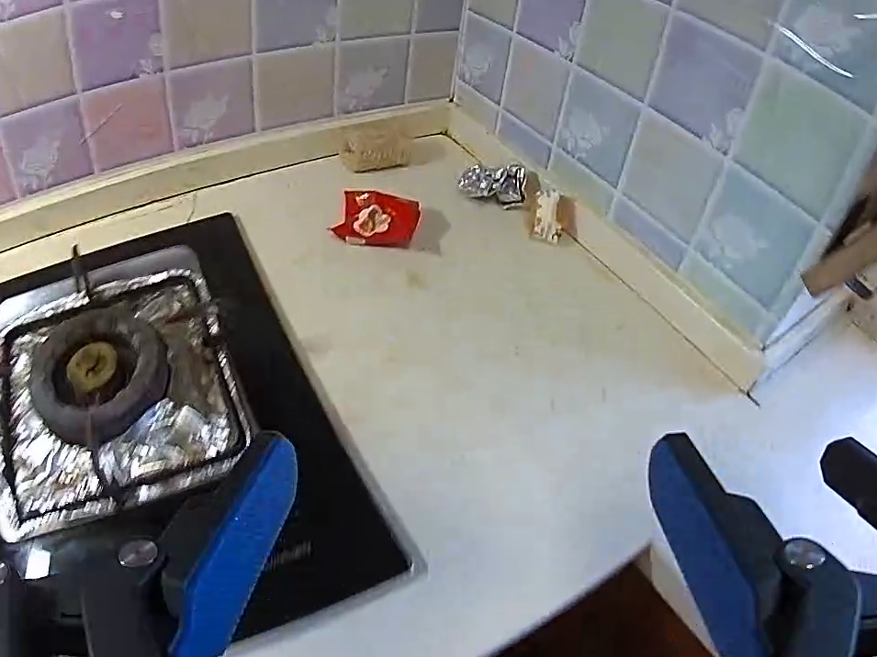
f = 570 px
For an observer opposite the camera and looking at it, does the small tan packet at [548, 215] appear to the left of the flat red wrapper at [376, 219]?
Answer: Yes.
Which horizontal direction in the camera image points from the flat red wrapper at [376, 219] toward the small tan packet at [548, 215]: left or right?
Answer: Right.
